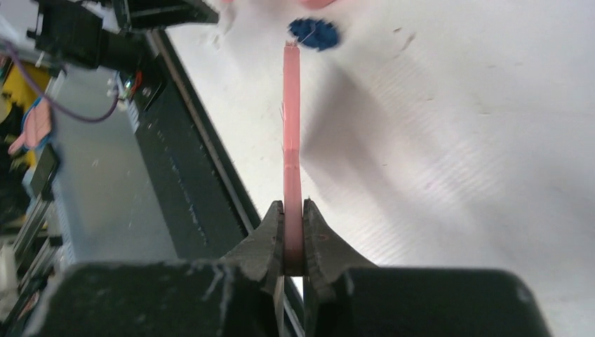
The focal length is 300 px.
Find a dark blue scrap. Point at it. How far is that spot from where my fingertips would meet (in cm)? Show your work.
Where the fingertips would meet: pixel (295, 207), depth ≈ 14.9 cm
Dark blue scrap: pixel (321, 40), depth ≈ 30.1 cm
Forward = object depth − fingertip depth = 30.1 − 14.9 = 15.2 cm
Right of the fingertips ≈ 2.4 cm
Down from the fingertips ≈ -14.8 cm
Distance = √(forward² + right² + down²) = √(15.2² + 2.4² + (-14.8)²) = 21.4 cm
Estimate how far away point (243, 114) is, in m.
0.376
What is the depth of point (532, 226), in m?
0.208
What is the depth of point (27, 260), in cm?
79.6
